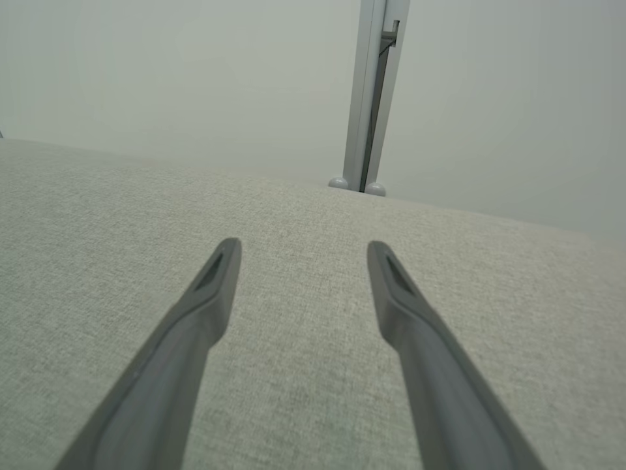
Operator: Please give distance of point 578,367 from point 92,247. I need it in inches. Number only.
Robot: 11.1
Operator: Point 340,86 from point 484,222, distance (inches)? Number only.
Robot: 13.8
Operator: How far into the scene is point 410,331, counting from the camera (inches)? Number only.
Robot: 2.9
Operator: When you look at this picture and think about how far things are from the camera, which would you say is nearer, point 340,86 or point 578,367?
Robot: point 578,367
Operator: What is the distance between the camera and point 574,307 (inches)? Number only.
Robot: 7.4
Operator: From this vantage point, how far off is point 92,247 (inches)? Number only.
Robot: 7.9
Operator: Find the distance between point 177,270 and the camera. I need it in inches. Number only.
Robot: 7.4
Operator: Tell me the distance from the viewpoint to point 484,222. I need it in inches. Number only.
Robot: 10.9
